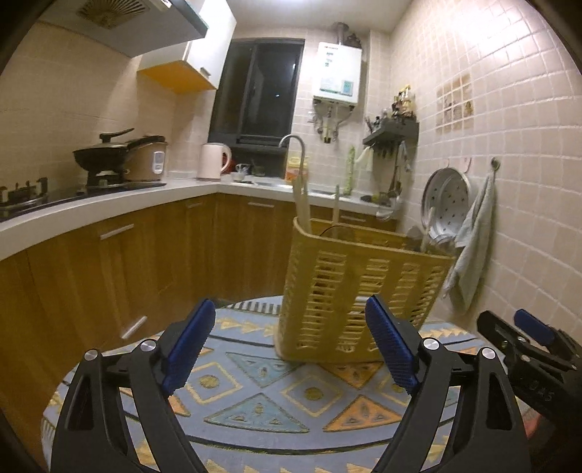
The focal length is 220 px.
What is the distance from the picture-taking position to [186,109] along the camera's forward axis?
1.341 meters

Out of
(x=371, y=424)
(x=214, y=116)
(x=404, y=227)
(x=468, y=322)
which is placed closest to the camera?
(x=371, y=424)

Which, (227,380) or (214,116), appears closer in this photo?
(227,380)

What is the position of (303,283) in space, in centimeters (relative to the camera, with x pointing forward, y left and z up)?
(19.8, -1.1, -3.8)

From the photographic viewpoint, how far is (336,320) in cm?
21.2

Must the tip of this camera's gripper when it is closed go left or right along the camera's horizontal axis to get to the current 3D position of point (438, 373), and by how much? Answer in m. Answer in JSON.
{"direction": "right", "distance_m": 0.048}

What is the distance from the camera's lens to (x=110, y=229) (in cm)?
46.1

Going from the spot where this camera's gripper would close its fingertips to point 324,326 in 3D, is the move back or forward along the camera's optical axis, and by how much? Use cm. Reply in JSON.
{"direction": "forward", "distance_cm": 8.4}

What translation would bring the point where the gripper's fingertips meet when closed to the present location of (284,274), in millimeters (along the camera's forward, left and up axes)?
(1181, 40, -161)

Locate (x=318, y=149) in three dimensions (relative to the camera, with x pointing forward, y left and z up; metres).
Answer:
(1.635, -0.213, 0.713)

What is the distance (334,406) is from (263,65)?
2158 mm

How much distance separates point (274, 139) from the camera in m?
1.666

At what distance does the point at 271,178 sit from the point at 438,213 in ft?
4.212

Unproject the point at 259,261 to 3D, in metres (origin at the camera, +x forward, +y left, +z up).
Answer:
(1.296, 0.182, -0.119)

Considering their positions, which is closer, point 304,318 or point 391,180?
point 304,318

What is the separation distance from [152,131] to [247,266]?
1.125m

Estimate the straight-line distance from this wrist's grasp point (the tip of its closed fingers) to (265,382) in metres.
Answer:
0.125

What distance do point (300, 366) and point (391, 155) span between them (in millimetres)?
1298

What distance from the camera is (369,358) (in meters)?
0.236

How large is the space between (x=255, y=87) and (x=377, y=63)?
1.031 meters

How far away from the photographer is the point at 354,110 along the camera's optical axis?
1500 millimetres

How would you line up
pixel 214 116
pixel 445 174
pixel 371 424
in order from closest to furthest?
pixel 371 424 → pixel 445 174 → pixel 214 116

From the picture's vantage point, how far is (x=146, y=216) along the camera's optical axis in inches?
24.43

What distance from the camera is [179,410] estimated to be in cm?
13.4

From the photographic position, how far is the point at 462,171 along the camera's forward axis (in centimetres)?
59.6

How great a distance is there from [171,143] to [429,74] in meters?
1.755

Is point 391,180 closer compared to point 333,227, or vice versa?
point 333,227
